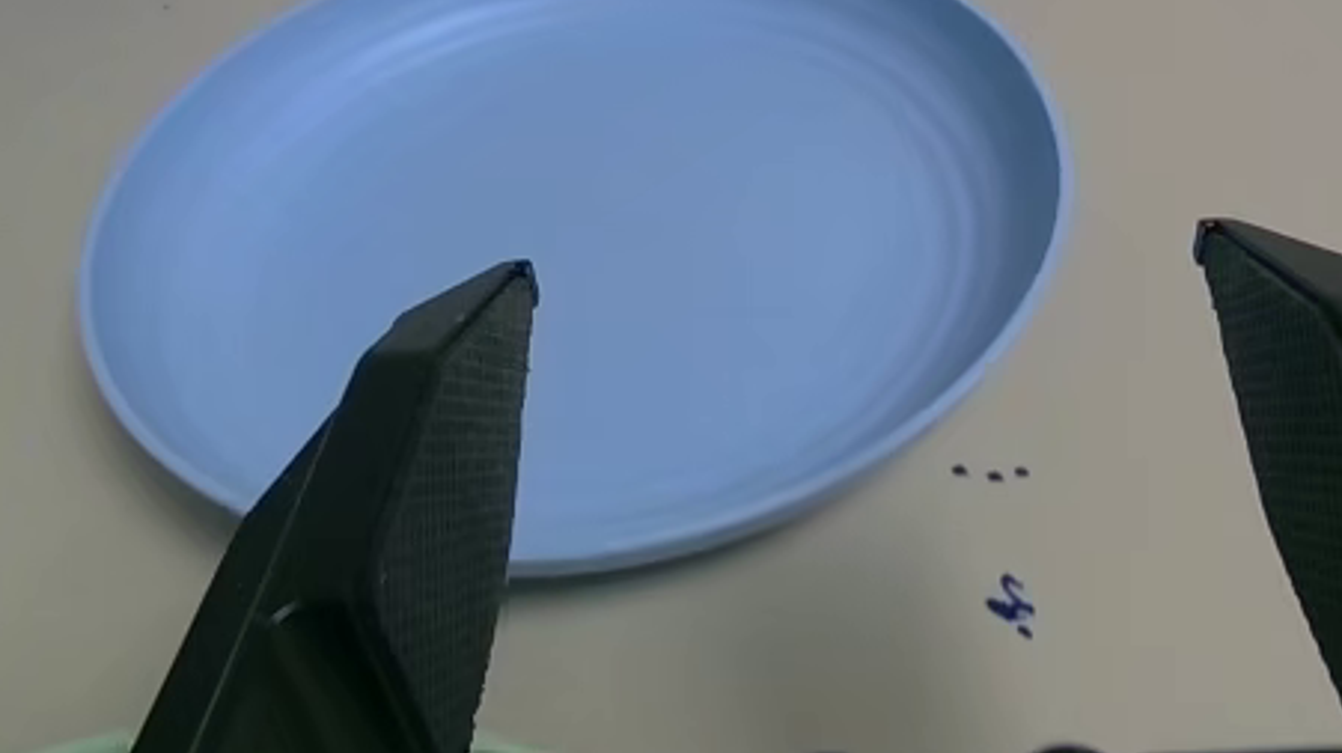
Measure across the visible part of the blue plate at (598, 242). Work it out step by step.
Real size ≈ 19.2 cm
Edge pixels: (90, 353), (1061, 142)
Size in pixels = sqrt((1061 - 90)^2 + (353 - 142)^2) = 994 px
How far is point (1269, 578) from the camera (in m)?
0.195
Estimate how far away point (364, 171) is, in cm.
27.1
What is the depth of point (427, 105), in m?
0.287
